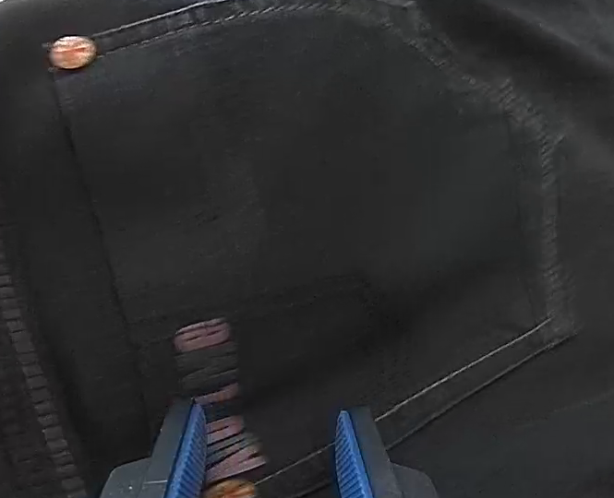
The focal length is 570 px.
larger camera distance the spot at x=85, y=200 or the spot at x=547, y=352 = The spot at x=547, y=352.
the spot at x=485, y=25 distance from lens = 176 millimetres.
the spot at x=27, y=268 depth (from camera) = 98 millimetres.
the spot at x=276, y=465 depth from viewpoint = 119 millimetres.
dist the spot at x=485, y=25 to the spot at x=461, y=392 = 120 millimetres.
